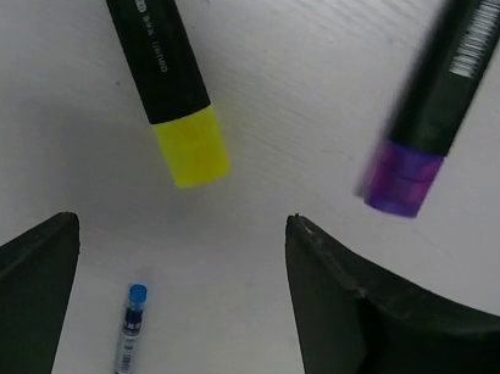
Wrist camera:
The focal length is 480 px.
Q1. left or right for the purple highlighter at (440, 94)
A1. right

Q2. Give the lateral move that would center the gripper on the yellow highlighter at (164, 76). Give it in centimeters.
A2. left by 0.8 cm

Q3. At what distance from the camera does the yellow highlighter at (164, 76) appear, in centimeters?
A3. 19.4 cm

